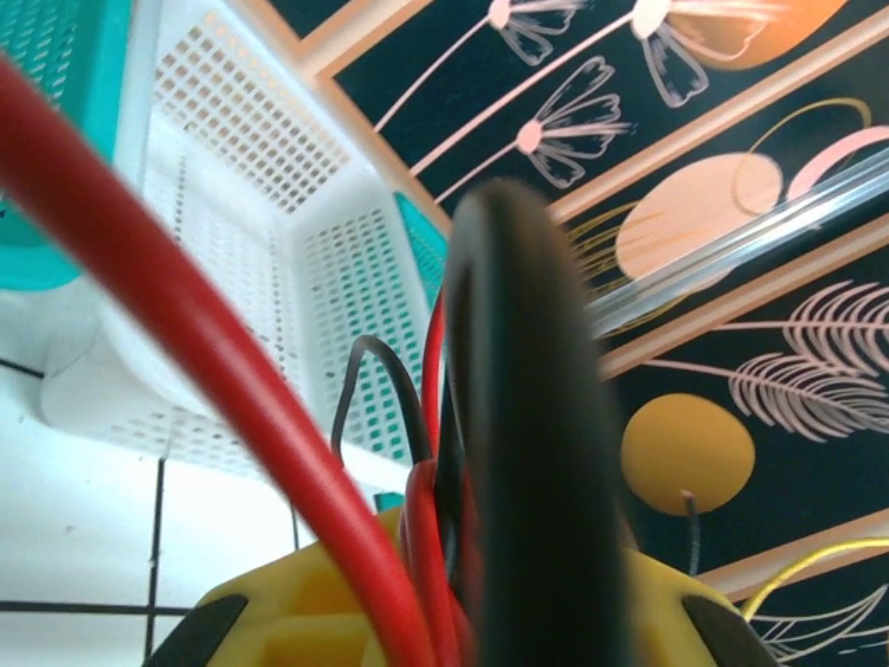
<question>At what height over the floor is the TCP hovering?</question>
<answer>198 millimeters.</answer>
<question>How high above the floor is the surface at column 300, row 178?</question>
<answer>44 millimeters.</answer>
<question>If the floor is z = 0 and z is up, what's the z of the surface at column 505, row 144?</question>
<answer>213 millimeters.</answer>
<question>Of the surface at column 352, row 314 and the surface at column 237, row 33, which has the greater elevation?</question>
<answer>The surface at column 237, row 33.</answer>
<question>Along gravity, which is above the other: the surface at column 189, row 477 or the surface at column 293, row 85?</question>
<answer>The surface at column 293, row 85.</answer>
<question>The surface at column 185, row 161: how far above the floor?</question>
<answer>0 millimeters.</answer>
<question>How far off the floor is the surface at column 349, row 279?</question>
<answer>49 millimeters.</answer>
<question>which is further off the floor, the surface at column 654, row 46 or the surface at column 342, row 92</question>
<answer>The surface at column 654, row 46.</answer>
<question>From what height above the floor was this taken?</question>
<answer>239 millimeters.</answer>
